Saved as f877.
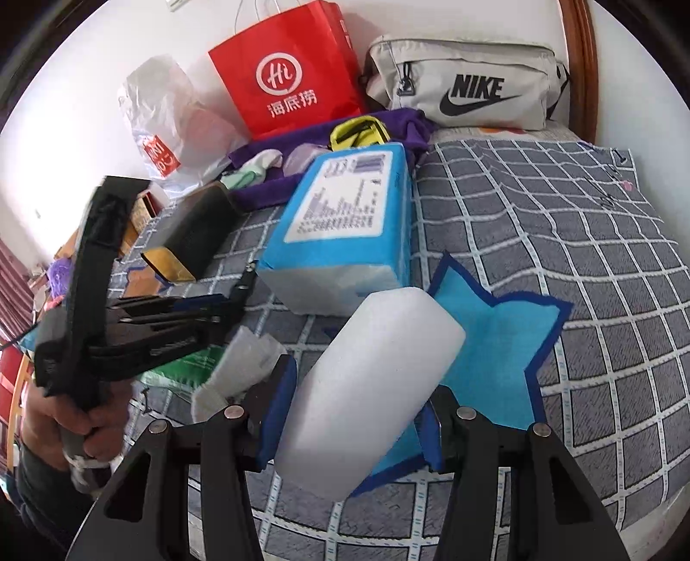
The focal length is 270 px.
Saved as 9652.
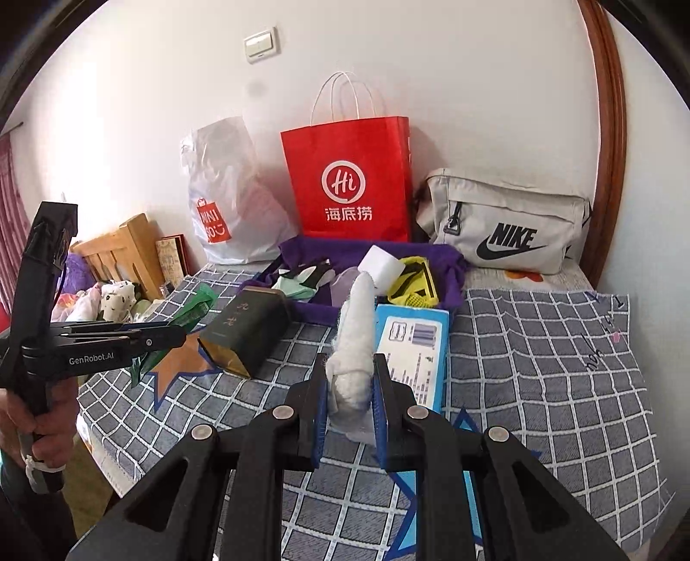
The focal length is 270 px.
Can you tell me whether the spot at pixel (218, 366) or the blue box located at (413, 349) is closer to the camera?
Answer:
The blue box located at (413, 349) is in front.
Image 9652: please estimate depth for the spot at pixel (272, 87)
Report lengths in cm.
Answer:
Approximately 46.6 cm.
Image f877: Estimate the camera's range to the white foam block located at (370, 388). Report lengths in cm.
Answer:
That's 8.2 cm.
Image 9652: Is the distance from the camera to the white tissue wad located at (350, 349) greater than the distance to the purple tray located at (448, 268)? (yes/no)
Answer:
No.
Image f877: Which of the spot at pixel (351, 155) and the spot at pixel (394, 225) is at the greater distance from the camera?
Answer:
The spot at pixel (351, 155) sits farther back.
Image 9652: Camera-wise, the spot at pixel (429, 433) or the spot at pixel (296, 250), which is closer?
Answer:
Looks like the spot at pixel (429, 433).
